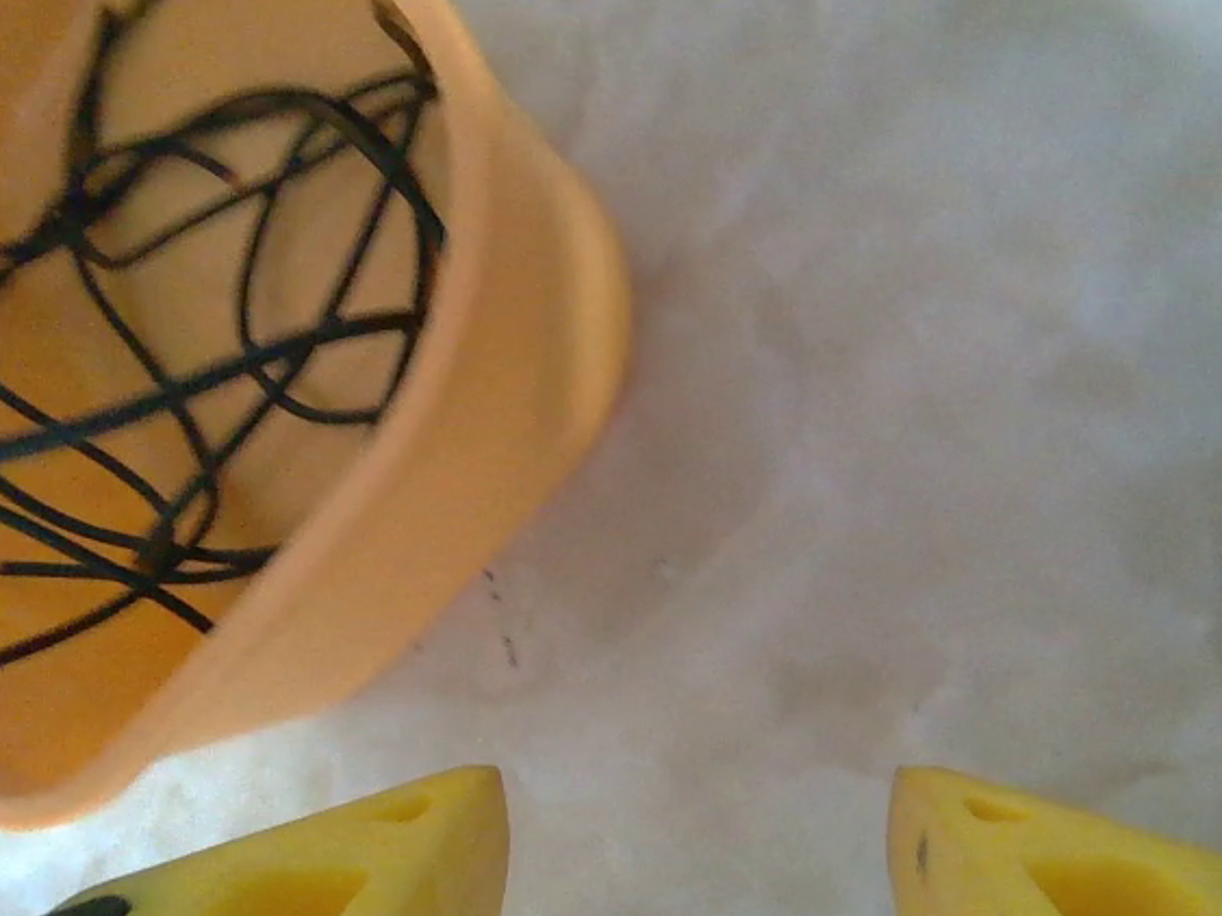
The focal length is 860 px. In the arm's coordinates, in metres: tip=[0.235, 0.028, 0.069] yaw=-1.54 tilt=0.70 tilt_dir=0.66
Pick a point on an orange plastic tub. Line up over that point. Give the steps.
Orange plastic tub: at (385, 515)
Spot straight below the gripper: (851, 721)
Gap right in the picture ≈ -0.048 m
Gap up in the picture ≈ 0.033 m
Picture right, in the arm's axes = (cos(yaw), sin(yaw)) = (cos(-1.54), sin(-1.54)) = (0.031, -1.000)
Picture up, in the arm's axes = (-sin(yaw), cos(yaw)) = (1.000, 0.031)
Move = gap right × picture right + gap up × picture up = -0.048 × (0.031, -1.000) + 0.033 × (1.000, 0.031) = (0.032, 0.049) m
New position = tip + move = (0.235, 0.028) + (0.032, 0.049) = (0.267, 0.077) m
Distance to move = √(0.032² + 0.049²) = 0.059 m
Lined up before moving (within 0.02 m)? 0.059 ≥ 0.02, so no
